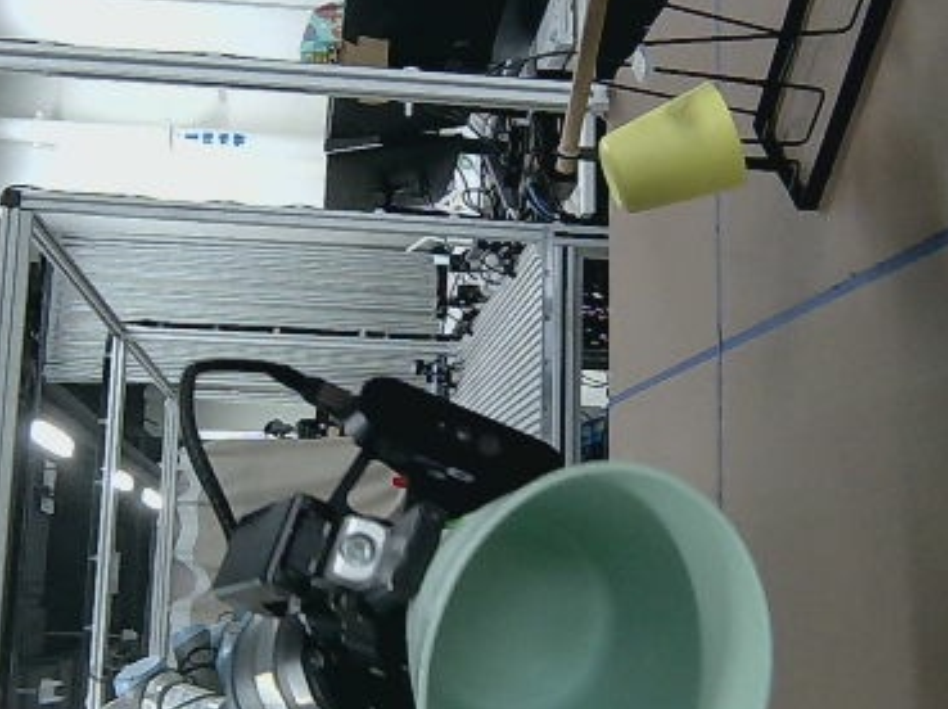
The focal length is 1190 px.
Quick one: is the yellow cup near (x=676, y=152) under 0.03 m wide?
No
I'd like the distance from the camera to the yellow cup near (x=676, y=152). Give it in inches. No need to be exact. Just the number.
32
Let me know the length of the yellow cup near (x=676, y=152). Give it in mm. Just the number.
93
